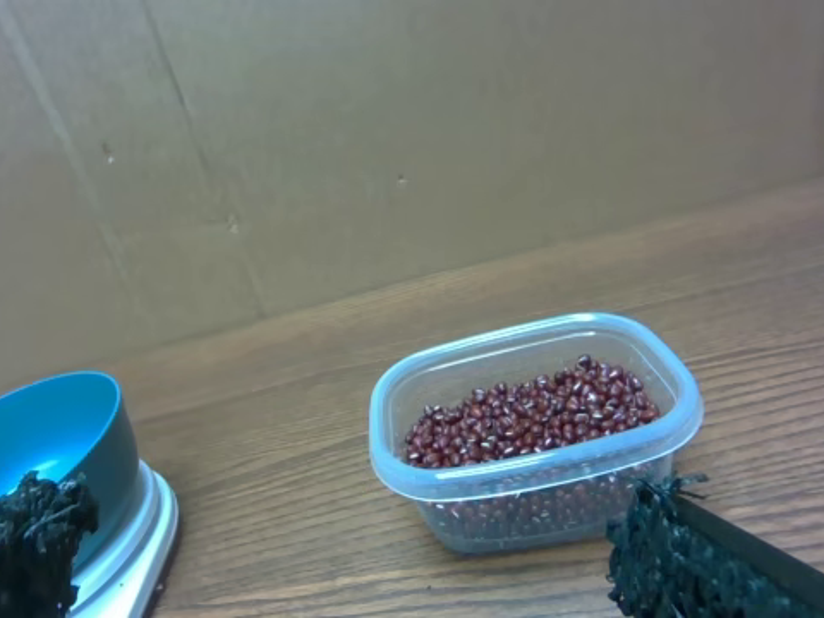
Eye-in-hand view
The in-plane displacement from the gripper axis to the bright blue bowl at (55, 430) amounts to 22.4 centimeters to the left and 18.1 centimeters down.
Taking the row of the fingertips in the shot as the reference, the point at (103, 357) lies above it.
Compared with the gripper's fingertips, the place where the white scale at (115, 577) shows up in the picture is lower.
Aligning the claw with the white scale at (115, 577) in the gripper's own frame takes 14.0 centimeters to the left and 20.3 centimeters down.
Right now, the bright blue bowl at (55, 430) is 38.8 centimeters from the gripper tips.
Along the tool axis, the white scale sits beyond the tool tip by 15.1 centimeters.
